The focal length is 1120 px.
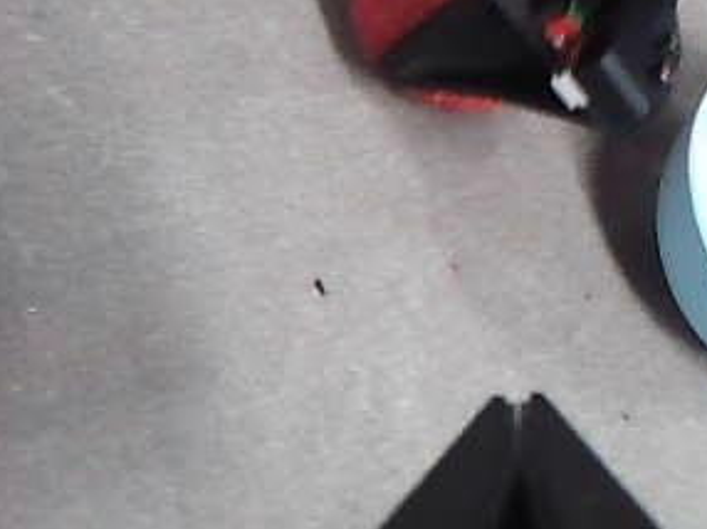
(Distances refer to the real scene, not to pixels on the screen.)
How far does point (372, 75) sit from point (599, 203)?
89mm

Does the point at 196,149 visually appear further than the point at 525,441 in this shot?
Yes

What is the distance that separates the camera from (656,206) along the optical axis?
38.1 centimetres

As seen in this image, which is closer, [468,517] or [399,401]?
[468,517]

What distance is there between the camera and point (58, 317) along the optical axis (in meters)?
0.311

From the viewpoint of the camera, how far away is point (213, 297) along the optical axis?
0.325m

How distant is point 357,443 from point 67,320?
84 millimetres

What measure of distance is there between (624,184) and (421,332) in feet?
0.318

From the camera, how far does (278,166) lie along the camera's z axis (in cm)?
34.4

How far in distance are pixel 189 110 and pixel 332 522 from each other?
126mm

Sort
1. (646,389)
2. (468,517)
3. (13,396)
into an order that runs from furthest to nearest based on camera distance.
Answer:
(646,389), (13,396), (468,517)

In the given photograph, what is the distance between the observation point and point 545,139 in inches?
14.84

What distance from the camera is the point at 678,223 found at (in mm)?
337

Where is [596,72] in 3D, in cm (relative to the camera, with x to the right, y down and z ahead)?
(6.4, -5.1, 29.2)

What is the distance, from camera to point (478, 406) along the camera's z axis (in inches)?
13.27

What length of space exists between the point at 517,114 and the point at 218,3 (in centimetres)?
10.4

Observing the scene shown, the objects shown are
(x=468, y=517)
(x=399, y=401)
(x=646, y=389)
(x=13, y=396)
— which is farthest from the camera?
(x=646, y=389)

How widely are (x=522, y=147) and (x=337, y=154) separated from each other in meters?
0.065

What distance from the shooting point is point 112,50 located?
34.1cm

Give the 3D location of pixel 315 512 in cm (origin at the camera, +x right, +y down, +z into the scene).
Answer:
(-0.9, 6.6, 31.3)

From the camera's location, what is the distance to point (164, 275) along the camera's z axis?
1.058 ft

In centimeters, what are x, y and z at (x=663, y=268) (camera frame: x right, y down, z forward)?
(10.5, 0.2, 37.5)

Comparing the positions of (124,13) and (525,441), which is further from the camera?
(124,13)
